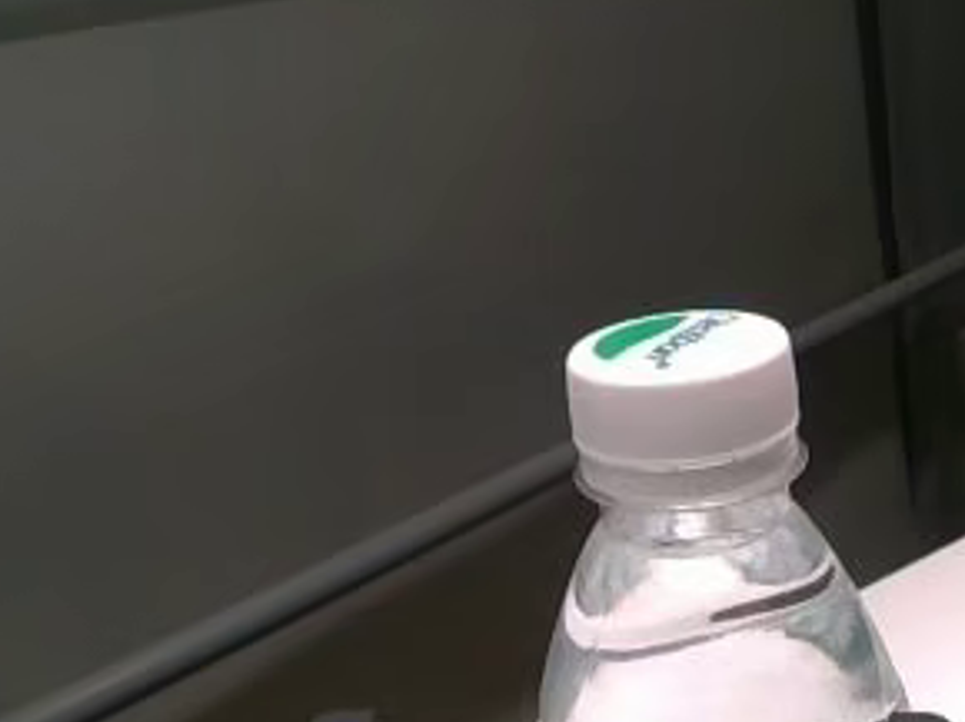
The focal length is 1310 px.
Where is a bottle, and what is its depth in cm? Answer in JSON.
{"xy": [723, 690], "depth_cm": 18.7}
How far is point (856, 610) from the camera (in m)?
0.210
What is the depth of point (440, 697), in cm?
110.1
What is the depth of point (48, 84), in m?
0.797
